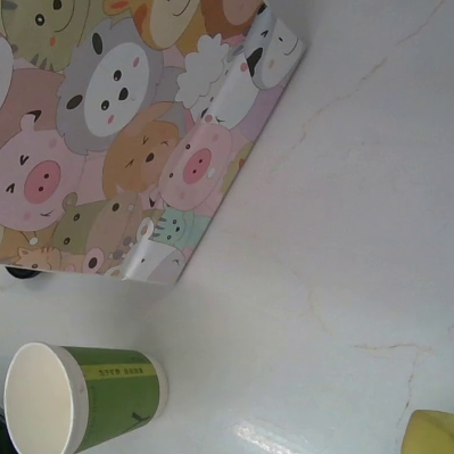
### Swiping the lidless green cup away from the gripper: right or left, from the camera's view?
Left

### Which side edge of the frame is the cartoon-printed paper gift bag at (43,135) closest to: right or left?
Left

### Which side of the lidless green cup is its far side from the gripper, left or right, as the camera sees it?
Left

